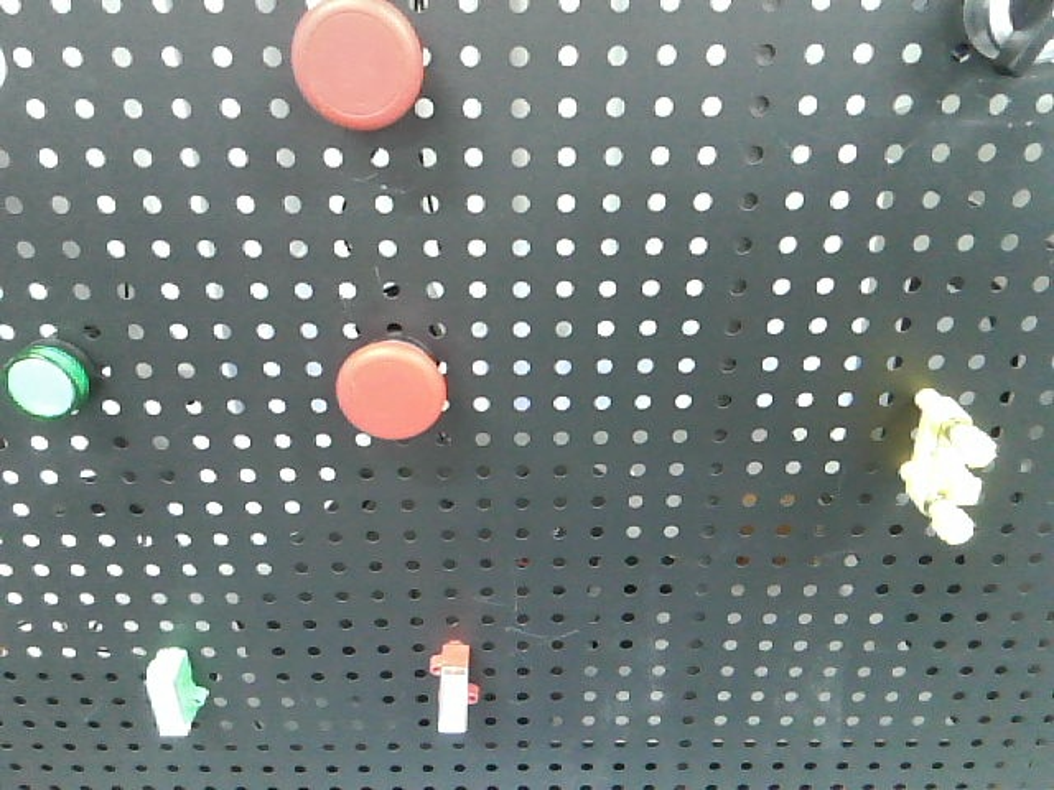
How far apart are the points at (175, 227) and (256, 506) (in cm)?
11.6
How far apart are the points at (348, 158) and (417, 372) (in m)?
0.076
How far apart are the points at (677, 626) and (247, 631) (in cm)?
19.5
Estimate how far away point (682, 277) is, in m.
0.293
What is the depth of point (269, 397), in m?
0.312
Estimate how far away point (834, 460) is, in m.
0.332
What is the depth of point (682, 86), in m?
0.267
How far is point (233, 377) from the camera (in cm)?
30.9
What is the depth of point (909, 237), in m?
0.289
